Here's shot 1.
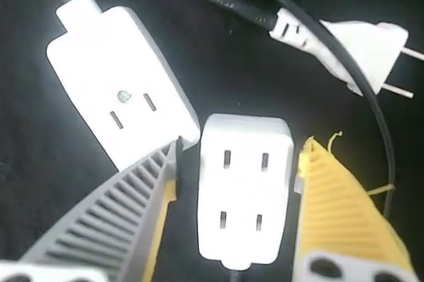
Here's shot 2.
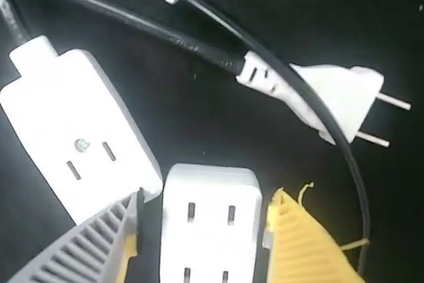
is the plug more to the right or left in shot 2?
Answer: left
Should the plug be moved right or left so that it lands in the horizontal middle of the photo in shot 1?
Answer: right
